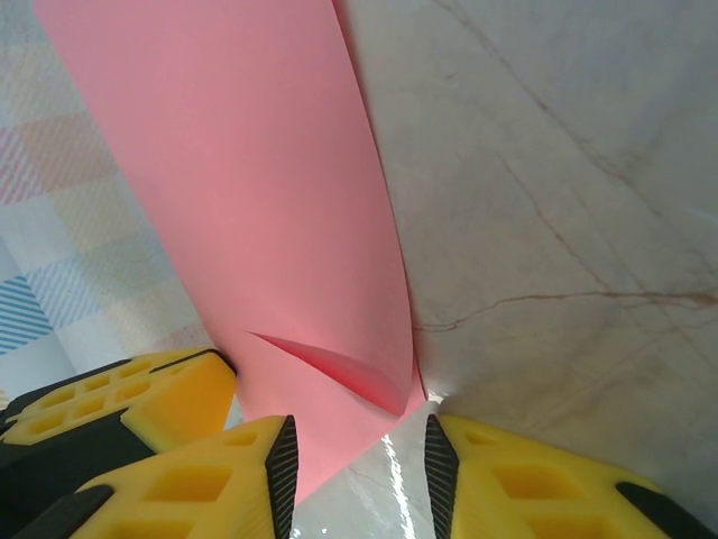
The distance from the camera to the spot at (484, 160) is 0.06 m.
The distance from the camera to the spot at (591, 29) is 0.05 m.
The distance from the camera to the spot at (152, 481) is 0.06 m.
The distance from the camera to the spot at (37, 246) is 0.36 m.
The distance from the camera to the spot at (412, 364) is 0.09 m.
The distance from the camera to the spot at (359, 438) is 0.12 m.
